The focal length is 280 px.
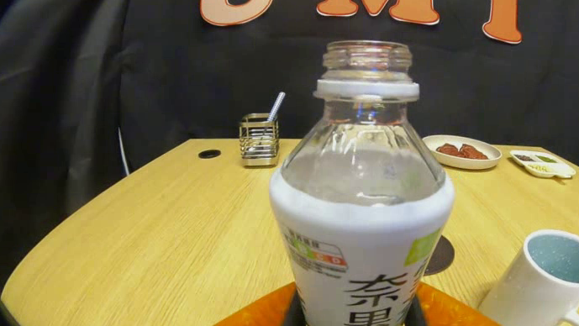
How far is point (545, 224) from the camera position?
24.7cm

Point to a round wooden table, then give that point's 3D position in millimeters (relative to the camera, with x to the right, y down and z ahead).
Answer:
[148, 252], at (-171, 112, 274)

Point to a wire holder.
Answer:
[259, 140]

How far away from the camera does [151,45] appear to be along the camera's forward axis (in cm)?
70.8

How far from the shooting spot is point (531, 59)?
0.546m

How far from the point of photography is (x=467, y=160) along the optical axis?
1.438 feet

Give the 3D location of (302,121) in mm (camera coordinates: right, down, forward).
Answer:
(31, -126, 727)

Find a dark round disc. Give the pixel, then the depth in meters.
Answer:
(440,255), 0.246 meters

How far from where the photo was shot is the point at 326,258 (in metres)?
0.077

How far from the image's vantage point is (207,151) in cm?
59.0

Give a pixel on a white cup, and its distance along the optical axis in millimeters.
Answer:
(544, 281), 93 millimeters

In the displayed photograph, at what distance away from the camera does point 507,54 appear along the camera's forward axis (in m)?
0.561

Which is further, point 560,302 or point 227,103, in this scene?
point 227,103

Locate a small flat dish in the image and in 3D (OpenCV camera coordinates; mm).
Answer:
(541, 164), at (547, -1, 420)

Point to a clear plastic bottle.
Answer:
(362, 227)

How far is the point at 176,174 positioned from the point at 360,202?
476 millimetres

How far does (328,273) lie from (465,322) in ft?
0.219

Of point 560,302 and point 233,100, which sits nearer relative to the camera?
point 560,302

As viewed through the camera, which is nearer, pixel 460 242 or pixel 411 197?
pixel 411 197

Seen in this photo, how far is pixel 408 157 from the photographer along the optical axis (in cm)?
7.5

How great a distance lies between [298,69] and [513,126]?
0.676 metres

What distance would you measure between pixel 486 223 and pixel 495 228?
15 millimetres

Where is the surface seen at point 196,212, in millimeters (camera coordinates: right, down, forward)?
(-130, 75, 357)
